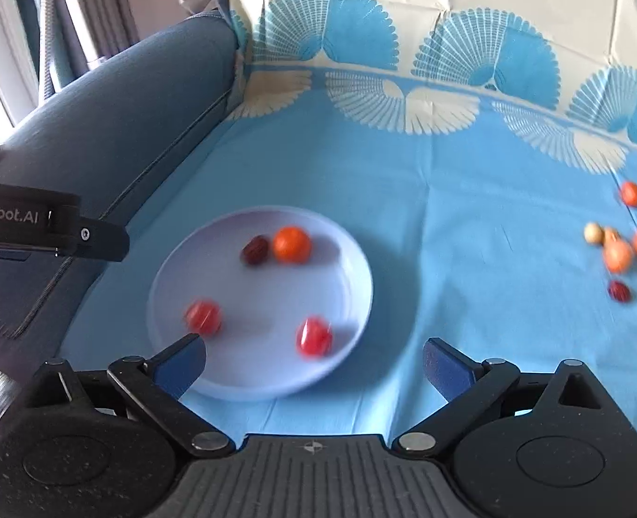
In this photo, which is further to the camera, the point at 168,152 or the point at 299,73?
the point at 299,73

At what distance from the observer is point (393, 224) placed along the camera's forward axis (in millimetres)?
364

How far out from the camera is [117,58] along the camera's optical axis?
400 mm

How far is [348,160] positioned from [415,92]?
0.723 ft

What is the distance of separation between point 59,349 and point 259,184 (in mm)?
290

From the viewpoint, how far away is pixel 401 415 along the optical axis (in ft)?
0.774

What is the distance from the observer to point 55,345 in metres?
0.256

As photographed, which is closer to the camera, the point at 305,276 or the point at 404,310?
the point at 404,310

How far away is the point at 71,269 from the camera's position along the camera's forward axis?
30.1 cm

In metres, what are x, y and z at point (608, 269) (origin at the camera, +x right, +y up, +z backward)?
(0.326, -0.012, -0.297)

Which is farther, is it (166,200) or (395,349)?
(166,200)

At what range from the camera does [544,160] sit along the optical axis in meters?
0.419

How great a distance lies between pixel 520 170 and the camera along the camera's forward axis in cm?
40.8

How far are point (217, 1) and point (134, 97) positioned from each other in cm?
30.9

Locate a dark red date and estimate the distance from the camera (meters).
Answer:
[255, 251], 0.327 meters

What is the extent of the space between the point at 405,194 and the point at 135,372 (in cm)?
36.1

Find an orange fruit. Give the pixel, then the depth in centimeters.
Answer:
(292,245), 32.1 centimeters

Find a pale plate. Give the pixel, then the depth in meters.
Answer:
(351, 271), 0.309 meters

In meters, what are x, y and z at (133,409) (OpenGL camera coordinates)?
(-0.043, -0.035, -0.069)

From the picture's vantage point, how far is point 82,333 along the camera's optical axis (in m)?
0.275
